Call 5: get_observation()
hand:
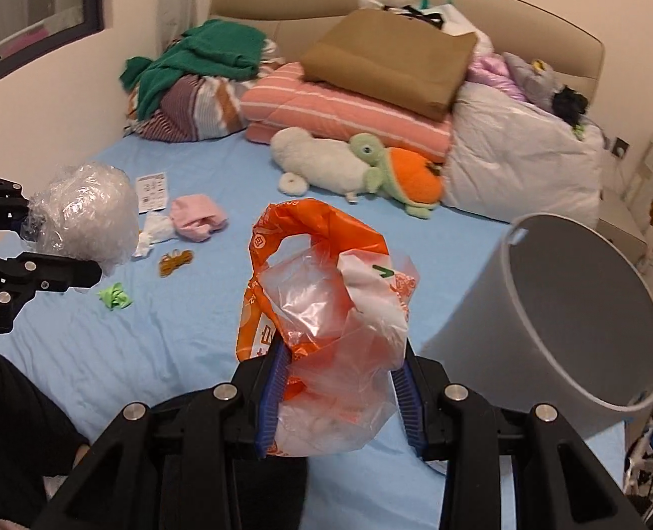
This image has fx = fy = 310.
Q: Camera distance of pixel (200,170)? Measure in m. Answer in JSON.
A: {"estimate_m": 0.791}
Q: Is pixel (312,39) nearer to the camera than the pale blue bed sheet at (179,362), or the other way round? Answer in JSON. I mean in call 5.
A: {"estimate": "pale blue bed sheet at (179,362)"}
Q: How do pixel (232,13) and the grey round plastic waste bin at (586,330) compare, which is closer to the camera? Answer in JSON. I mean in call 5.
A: {"estimate": "grey round plastic waste bin at (586,330)"}
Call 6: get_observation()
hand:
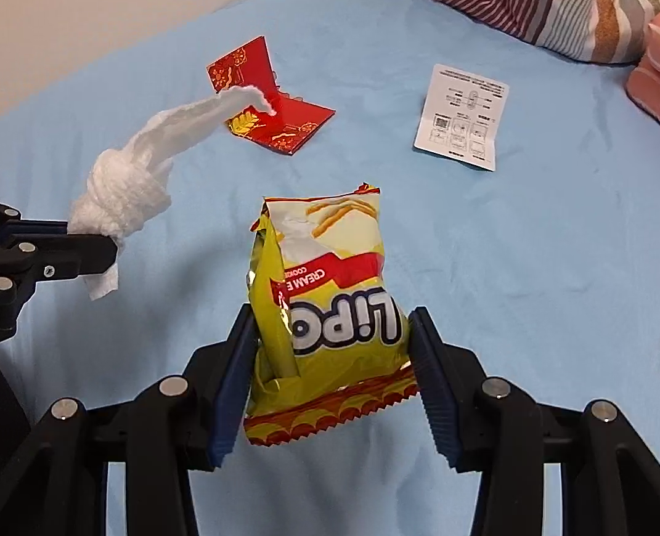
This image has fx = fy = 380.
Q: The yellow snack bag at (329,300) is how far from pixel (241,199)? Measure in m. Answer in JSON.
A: {"estimate_m": 0.260}
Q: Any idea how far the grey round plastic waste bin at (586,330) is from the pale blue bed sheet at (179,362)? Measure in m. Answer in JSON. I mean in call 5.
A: {"estimate_m": 0.572}
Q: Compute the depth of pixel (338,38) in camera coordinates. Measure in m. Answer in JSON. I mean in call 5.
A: {"estimate_m": 0.692}
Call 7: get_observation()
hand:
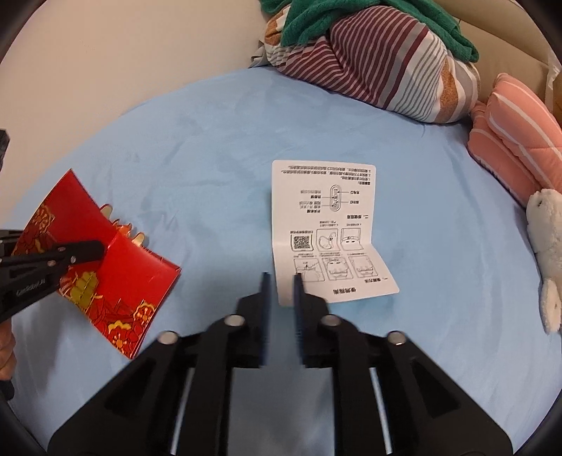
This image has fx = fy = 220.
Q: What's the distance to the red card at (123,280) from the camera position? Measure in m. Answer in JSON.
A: {"estimate_m": 0.138}
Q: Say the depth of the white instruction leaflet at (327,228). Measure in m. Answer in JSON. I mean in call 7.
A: {"estimate_m": 0.168}
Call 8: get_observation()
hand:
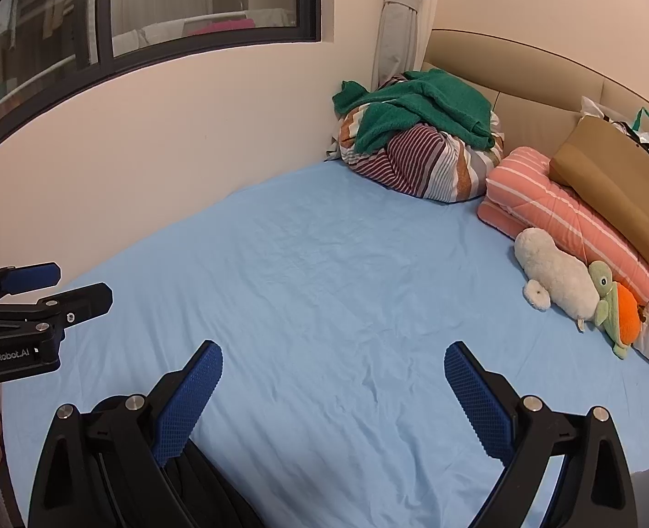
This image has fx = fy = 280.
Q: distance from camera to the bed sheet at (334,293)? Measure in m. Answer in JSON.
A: {"estimate_m": 0.562}
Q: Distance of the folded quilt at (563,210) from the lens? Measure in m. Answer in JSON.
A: {"estimate_m": 0.514}
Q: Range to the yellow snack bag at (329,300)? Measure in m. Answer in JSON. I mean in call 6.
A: {"estimate_m": 0.107}
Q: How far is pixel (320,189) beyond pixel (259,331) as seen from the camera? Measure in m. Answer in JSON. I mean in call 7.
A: {"estimate_m": 0.086}
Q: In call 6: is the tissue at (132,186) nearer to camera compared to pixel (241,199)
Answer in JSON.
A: {"estimate": true}
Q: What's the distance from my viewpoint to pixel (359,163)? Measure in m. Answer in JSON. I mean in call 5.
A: {"estimate_m": 0.689}
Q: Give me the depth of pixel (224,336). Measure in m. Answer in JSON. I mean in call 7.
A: {"estimate_m": 0.066}
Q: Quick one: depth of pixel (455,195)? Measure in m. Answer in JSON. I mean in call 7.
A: {"estimate_m": 0.212}
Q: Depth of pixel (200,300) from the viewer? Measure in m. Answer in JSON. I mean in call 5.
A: {"estimate_m": 0.500}
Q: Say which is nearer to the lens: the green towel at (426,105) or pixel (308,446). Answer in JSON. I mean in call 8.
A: {"estimate": "pixel (308,446)"}
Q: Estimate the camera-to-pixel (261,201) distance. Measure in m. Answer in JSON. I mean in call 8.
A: {"estimate_m": 0.843}
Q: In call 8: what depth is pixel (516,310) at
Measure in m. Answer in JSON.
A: {"estimate_m": 0.503}
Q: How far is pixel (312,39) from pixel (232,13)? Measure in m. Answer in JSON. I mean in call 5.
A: {"estimate_m": 0.446}
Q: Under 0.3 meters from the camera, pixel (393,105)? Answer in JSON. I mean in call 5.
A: {"estimate": false}
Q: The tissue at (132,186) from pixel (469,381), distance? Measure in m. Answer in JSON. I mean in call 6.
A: {"estimate_m": 0.137}
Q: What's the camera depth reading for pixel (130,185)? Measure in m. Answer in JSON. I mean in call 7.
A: {"estimate_m": 0.219}
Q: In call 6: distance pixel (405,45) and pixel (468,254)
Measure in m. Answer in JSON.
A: {"estimate_m": 0.374}
